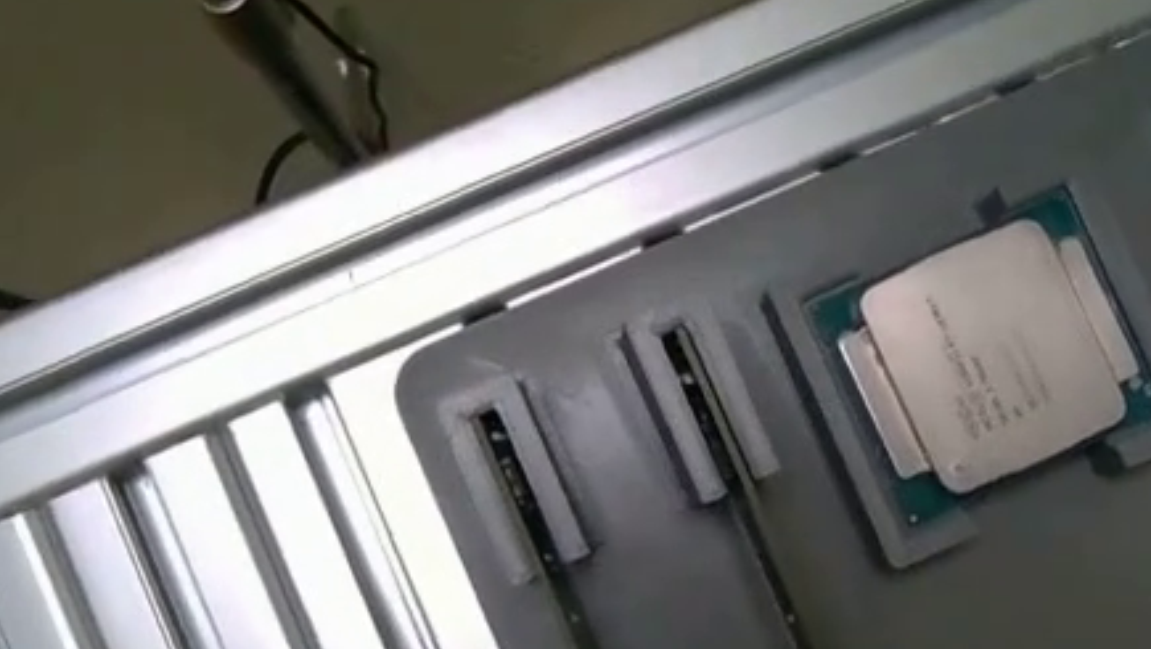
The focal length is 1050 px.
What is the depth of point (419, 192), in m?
0.213
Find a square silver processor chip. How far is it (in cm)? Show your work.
Position in the image: (996, 361)
Opposite edges: (944, 253), (1036, 461)
Size in pixels = √((1036 - 944)² + (461 - 253)²) = 227 px
Real size ≈ 4.2 cm
Depth = focal length × real size / size in pixels = 1050 × 4.2 / 227 = 19.4 cm
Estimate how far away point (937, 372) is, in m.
0.190
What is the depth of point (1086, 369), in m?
0.190
